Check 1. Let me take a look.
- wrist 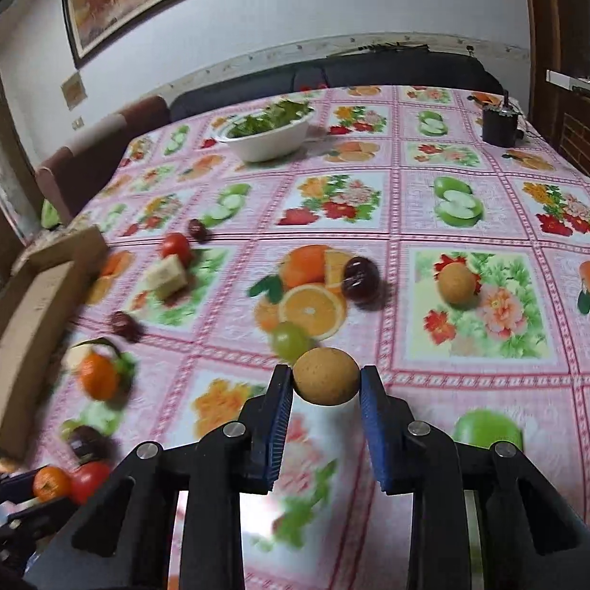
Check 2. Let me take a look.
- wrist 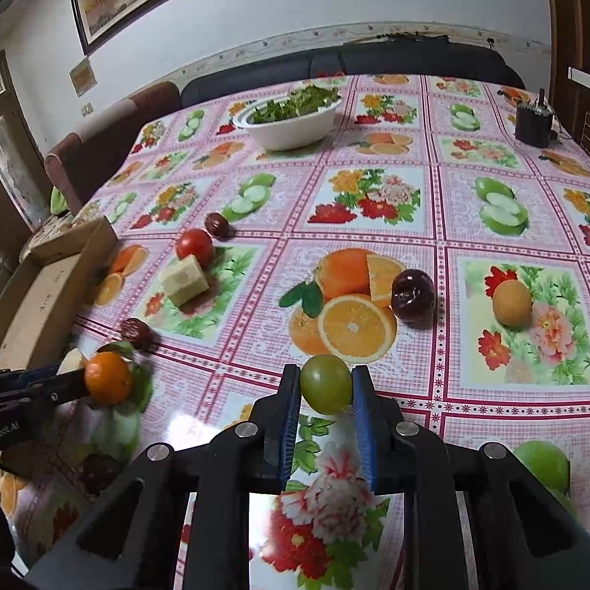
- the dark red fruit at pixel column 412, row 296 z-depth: 15.3 cm
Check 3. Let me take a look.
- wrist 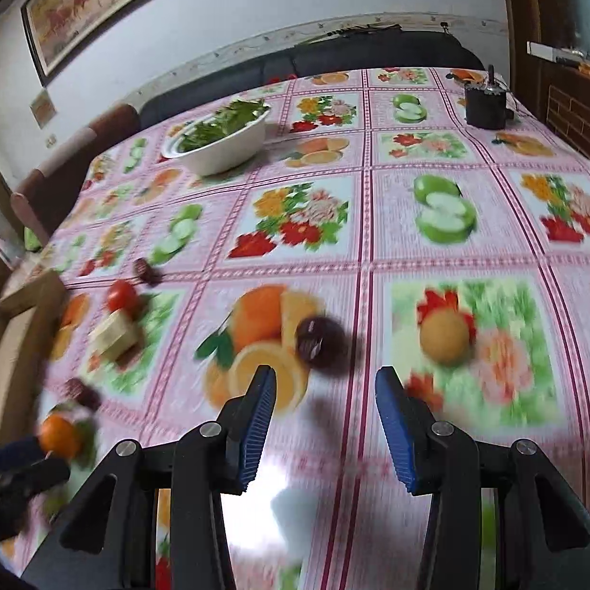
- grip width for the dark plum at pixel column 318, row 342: 2.5 cm
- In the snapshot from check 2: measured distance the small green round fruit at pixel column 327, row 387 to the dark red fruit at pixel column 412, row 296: 7.1 cm
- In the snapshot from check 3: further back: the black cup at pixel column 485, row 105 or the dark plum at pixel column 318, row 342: the black cup
